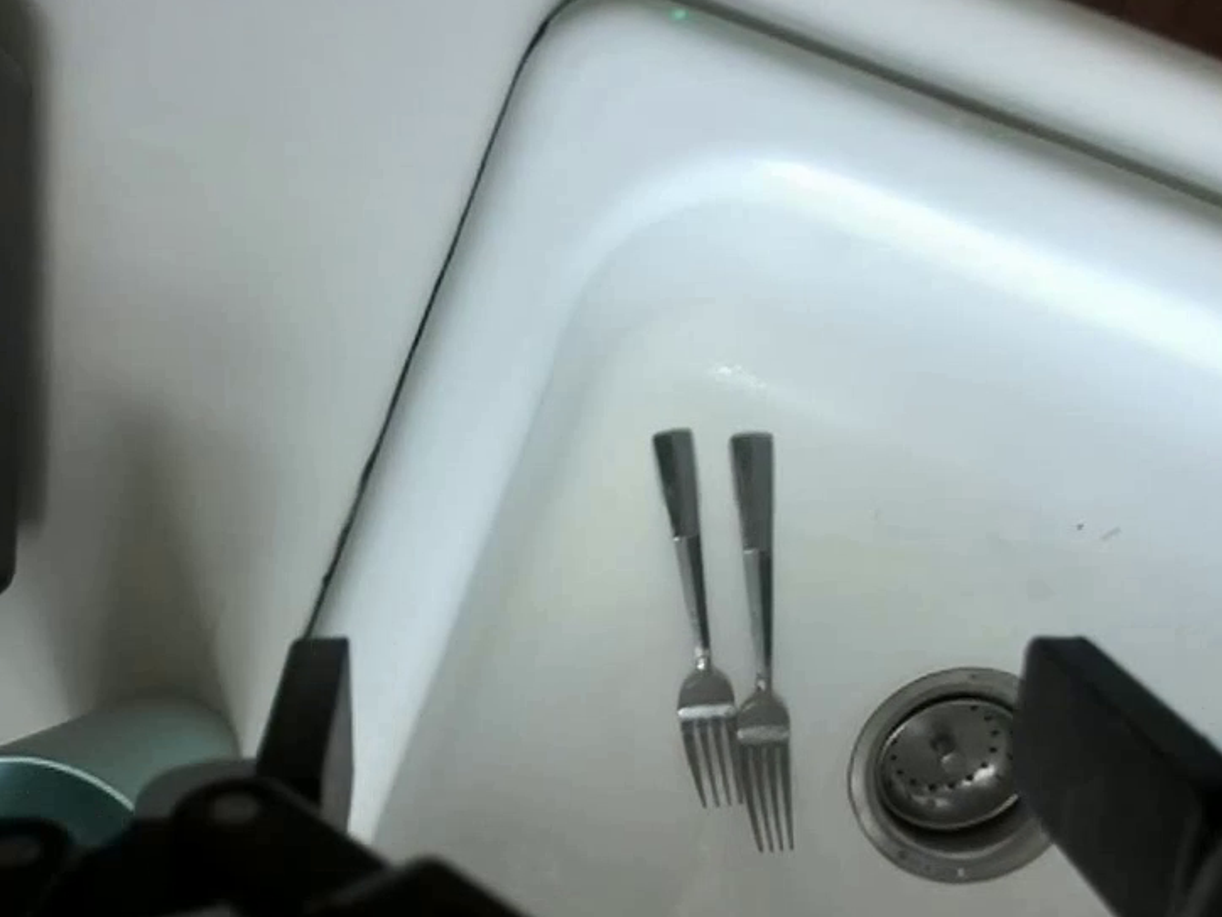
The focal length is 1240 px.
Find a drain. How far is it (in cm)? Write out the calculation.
Pixel: (944, 818)
Edge pixels: (922, 677), (960, 881)
Apparent size = √((960 − 922)² + (881 − 677)²) = 208 px
Actual size ≈ 11.1 cm
Depth = focal length × actual size / apparent size = 1240 × 11.1 / 208 = 66.2 cm
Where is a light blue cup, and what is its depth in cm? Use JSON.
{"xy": [66, 775], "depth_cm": 32.6}
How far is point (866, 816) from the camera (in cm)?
63.6
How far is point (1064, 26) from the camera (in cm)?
39.8
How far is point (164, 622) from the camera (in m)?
0.435
